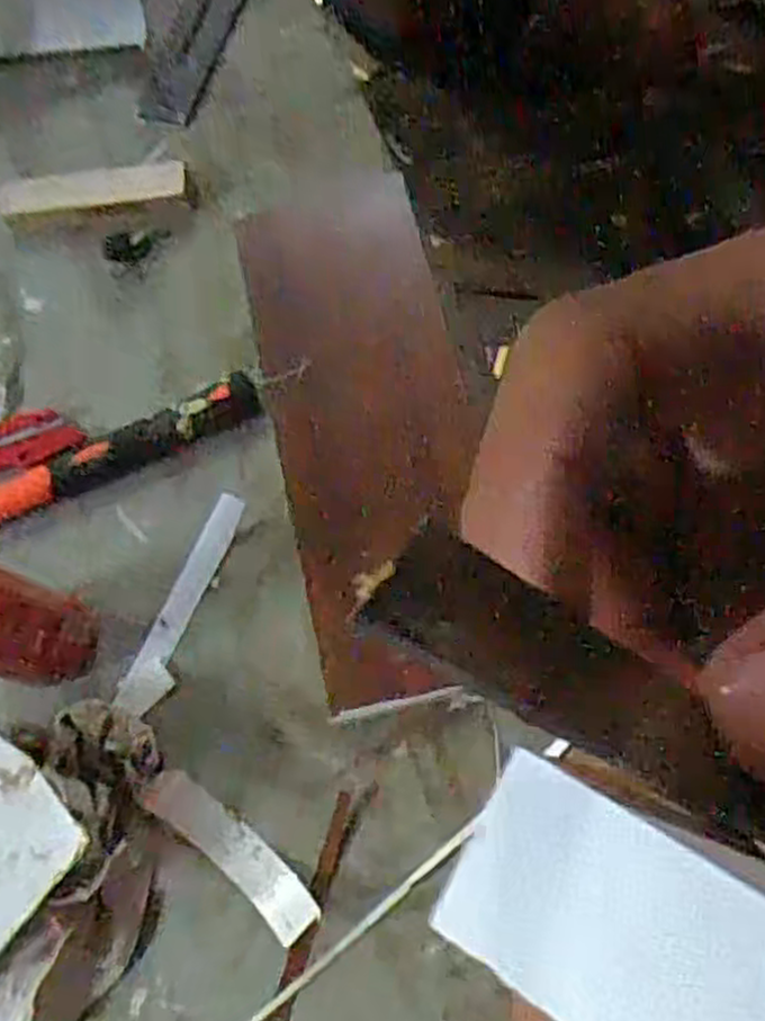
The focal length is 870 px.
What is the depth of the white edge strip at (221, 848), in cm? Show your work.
Edge pixels: (156, 776), (309, 929)
Real size: about 11.7 cm
Apparent size = sqrt((309 - 156)^2 + (929 - 776)^2) = 216 px
Depth = focal length * real size / apparent size = 870 * 11.7 / 216 = 47.1 cm
